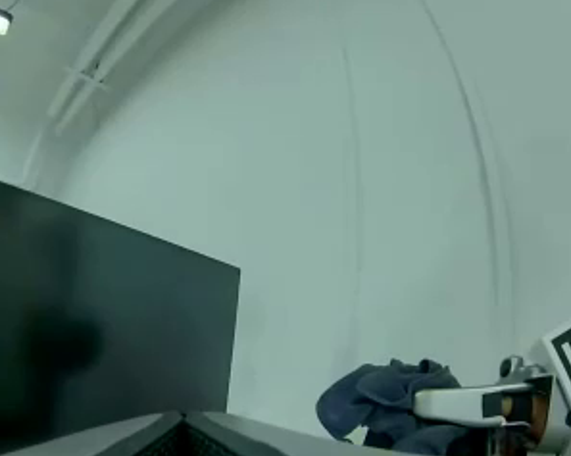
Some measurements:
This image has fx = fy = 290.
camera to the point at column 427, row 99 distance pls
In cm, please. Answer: 74.1 cm
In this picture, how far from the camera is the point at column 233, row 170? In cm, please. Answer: 107.5 cm
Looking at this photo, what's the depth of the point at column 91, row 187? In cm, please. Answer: 200.9 cm
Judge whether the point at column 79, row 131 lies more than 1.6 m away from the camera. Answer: yep
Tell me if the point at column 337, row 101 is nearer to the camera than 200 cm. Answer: yep
